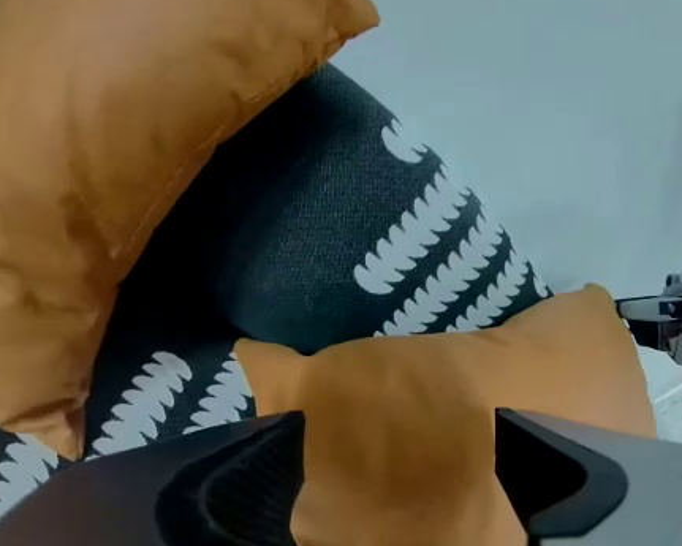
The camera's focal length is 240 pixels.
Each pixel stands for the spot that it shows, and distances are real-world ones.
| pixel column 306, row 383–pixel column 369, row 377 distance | 0.045 m |
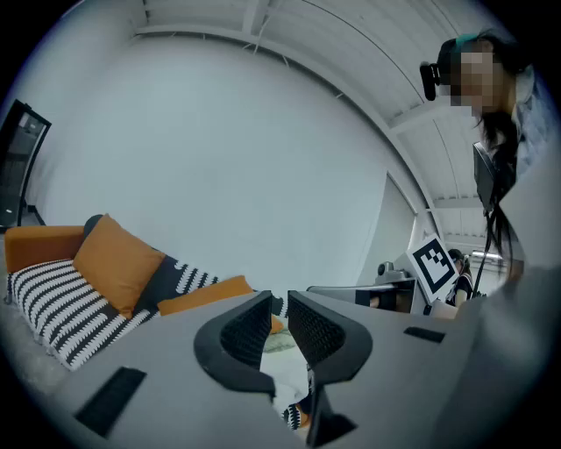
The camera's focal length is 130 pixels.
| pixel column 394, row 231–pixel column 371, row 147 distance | 1.053 m |
